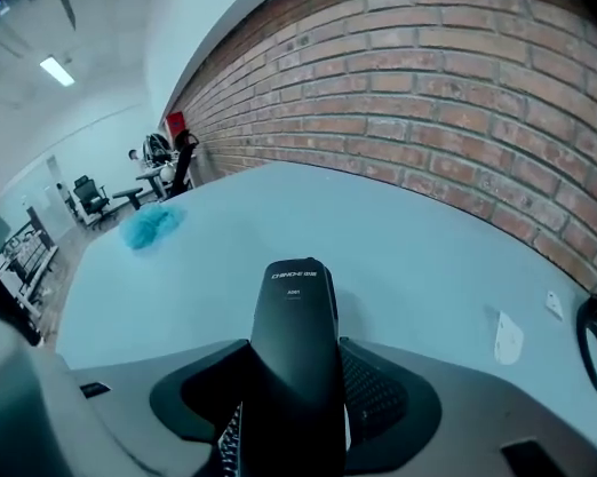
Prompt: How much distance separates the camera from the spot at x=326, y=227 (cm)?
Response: 29.6

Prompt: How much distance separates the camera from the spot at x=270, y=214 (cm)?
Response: 34.4

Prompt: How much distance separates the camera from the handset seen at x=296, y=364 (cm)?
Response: 7.7

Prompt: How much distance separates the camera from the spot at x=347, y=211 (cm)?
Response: 33.8

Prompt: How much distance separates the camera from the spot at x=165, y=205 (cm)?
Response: 46.4

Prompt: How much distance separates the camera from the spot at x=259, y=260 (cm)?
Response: 23.9

